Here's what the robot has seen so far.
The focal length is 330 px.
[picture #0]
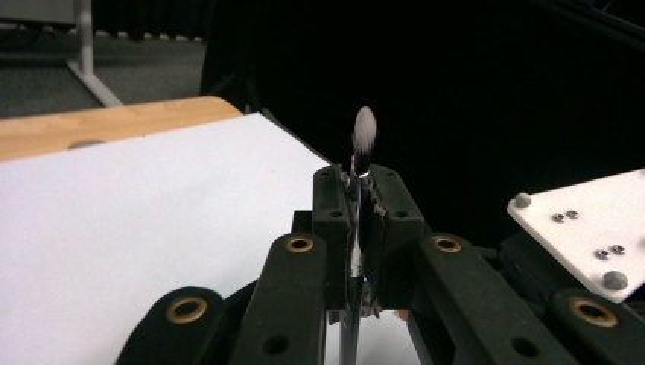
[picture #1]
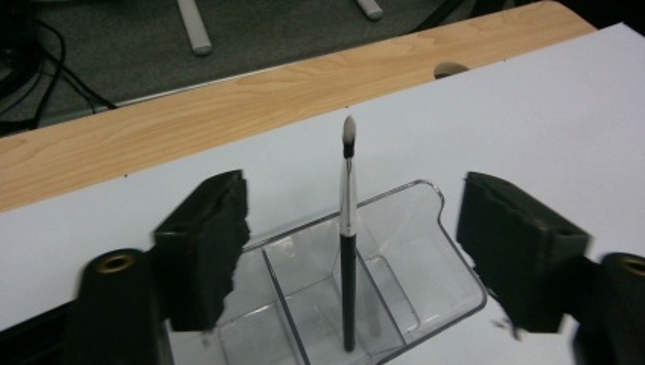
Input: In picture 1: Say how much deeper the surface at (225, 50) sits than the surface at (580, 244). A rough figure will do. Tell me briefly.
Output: Close to 121 centimetres.
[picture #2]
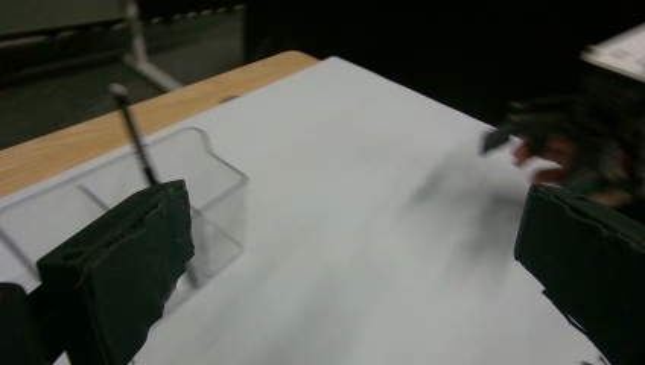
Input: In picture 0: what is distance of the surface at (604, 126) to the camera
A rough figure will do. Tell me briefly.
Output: 78 centimetres or so.
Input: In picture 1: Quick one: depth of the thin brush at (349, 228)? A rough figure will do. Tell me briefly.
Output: 15 centimetres.
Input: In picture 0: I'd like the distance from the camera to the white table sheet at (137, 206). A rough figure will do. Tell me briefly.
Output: Somewhere near 32 centimetres.
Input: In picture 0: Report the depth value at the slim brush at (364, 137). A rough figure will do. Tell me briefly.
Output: 9 centimetres from the camera.
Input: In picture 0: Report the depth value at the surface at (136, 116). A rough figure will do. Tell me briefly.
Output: Close to 46 centimetres.
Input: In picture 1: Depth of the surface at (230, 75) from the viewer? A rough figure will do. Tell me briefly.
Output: 121 centimetres from the camera.
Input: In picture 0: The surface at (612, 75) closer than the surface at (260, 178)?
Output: No
